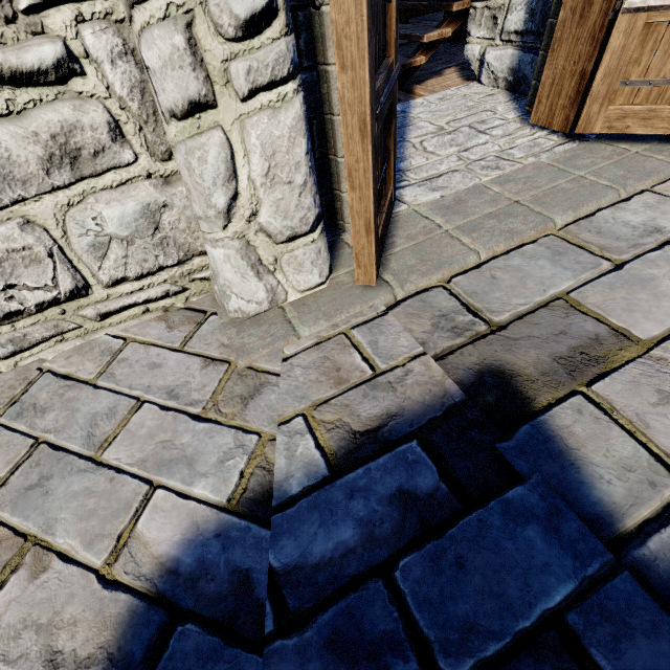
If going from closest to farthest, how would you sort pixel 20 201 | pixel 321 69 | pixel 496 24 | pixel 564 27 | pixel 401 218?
pixel 20 201 → pixel 321 69 → pixel 401 218 → pixel 564 27 → pixel 496 24

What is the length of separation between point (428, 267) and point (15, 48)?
5.61 feet

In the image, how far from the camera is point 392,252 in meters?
1.87

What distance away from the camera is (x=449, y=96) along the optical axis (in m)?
3.56

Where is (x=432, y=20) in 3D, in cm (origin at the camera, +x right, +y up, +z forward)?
(209, 671, 714)

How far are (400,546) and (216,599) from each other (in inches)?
21.6

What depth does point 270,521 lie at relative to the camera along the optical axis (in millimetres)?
1079

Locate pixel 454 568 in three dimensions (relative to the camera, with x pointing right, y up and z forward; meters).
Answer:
(0.33, -0.64, 0.92)

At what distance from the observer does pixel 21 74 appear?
105 centimetres

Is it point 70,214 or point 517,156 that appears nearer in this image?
point 70,214

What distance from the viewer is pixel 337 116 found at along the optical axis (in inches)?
60.6

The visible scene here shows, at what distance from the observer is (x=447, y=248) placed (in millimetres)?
1835

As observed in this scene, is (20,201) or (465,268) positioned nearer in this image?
(20,201)

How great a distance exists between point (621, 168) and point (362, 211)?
2.05 metres

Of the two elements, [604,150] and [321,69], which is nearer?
[321,69]

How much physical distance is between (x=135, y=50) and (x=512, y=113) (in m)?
3.16

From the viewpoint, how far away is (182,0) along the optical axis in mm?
921

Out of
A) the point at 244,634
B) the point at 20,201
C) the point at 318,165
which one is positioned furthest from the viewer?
the point at 318,165

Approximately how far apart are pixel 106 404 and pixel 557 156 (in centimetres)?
315

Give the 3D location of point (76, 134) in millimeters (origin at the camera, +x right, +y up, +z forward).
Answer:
(-922, 716, 1197)

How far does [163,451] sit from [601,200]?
2643 mm

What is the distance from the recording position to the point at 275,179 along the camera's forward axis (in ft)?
4.42

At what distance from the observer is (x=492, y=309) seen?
5.08ft
